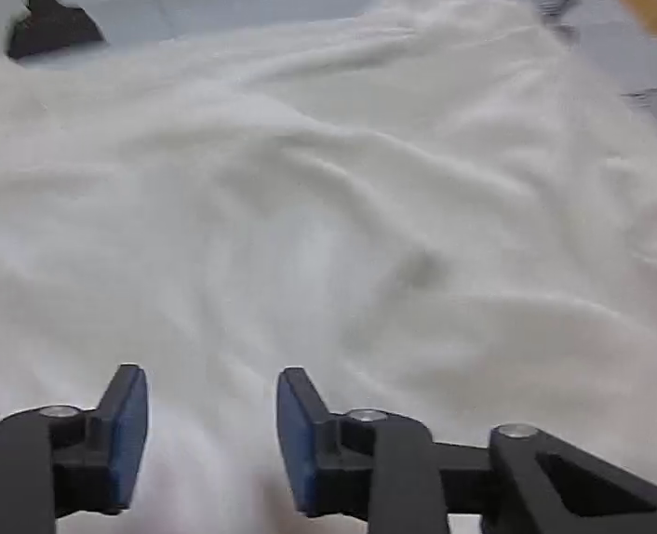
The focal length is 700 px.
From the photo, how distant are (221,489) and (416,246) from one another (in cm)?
13.7

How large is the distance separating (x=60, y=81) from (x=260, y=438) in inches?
7.67

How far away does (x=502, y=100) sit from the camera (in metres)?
0.37

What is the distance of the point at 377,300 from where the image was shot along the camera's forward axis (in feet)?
0.95

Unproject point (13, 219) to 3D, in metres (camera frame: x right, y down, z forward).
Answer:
(-0.131, -0.019, 0.271)

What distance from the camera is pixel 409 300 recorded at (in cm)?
29.1

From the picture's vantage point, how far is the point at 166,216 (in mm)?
289

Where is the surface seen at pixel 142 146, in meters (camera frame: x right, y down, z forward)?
(-0.083, -0.054, 0.303)

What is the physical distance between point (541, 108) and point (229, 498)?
10.51 inches

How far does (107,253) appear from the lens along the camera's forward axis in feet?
0.90

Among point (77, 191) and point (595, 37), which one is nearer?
point (77, 191)

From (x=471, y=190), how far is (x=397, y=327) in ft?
0.29

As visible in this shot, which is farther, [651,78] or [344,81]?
[651,78]

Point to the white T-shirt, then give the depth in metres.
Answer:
(234, 228), 0.293 metres

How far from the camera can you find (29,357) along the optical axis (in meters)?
0.25

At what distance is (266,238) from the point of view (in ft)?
0.96

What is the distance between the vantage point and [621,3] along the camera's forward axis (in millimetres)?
448

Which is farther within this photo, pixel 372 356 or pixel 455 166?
pixel 455 166
